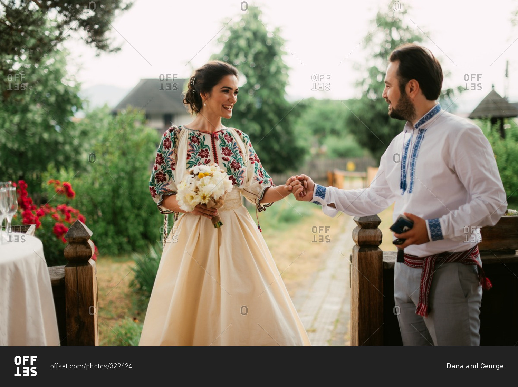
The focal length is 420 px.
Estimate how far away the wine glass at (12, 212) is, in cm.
228.7
